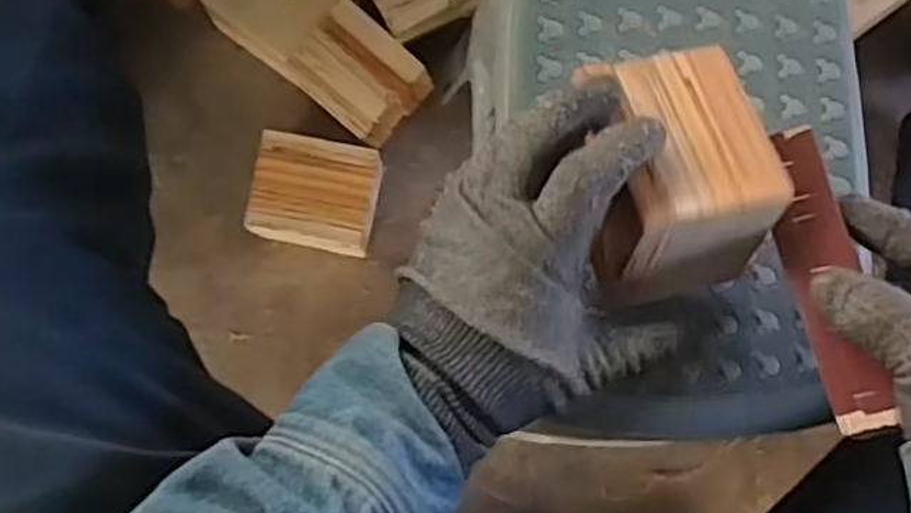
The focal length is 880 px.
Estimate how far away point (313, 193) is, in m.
0.713
